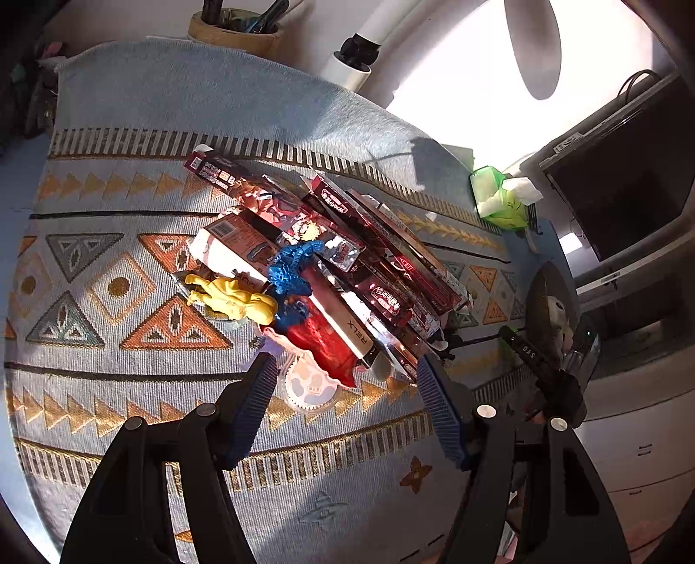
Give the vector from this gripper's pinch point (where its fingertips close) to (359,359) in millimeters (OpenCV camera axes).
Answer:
(10, 13, 52)

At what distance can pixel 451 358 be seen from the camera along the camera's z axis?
26.5 cm

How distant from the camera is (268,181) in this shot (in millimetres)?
193

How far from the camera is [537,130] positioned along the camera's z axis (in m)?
0.327

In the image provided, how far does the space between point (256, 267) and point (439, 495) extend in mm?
291

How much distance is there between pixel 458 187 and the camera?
1.401 ft

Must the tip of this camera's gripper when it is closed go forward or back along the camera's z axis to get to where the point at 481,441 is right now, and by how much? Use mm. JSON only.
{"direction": "back", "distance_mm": 66}

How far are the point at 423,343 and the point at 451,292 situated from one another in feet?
0.214

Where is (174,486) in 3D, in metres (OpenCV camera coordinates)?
(-0.117, 0.135, 0.119)

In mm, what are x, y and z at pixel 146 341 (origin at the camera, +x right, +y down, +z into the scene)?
(-136, 35, 145)

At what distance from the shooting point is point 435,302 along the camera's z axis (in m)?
0.230

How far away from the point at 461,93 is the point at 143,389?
490mm

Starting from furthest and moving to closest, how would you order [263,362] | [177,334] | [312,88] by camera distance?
[312,88] → [177,334] → [263,362]

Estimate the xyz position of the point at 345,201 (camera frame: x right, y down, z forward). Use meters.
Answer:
(0.001, -0.069, 0.200)

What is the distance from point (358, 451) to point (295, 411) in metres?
0.067

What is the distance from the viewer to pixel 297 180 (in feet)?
0.756

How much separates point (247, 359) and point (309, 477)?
10.4 cm

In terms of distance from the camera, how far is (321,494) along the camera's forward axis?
0.548 ft

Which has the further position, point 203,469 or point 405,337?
point 405,337

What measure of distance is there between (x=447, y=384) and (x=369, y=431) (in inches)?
5.72

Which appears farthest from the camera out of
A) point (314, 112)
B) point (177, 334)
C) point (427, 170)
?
point (427, 170)

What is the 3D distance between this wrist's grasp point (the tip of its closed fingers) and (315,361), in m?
0.040

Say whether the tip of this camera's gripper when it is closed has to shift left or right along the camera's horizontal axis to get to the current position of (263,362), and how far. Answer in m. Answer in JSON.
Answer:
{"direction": "left", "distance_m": 0.033}

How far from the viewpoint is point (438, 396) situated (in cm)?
8.9

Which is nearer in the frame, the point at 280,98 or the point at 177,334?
the point at 177,334

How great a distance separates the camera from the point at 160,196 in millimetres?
177

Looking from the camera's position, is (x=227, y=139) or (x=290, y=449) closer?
(x=290, y=449)
